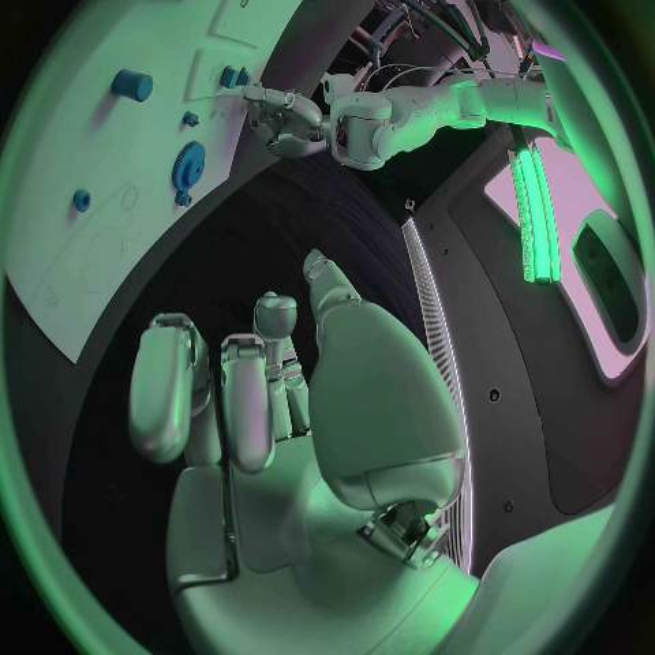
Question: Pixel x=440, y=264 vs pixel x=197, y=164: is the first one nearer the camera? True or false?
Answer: False

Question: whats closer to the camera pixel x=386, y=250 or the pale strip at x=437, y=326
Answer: The pale strip at x=437, y=326 is closest.

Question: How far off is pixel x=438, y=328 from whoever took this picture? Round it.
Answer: It's roughly 164cm from the lens.

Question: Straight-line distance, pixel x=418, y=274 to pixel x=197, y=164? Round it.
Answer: It's about 249cm.

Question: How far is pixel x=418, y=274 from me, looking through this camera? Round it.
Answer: Approximately 218cm.

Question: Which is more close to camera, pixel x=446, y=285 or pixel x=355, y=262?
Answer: Pixel x=355, y=262 is closer to the camera.

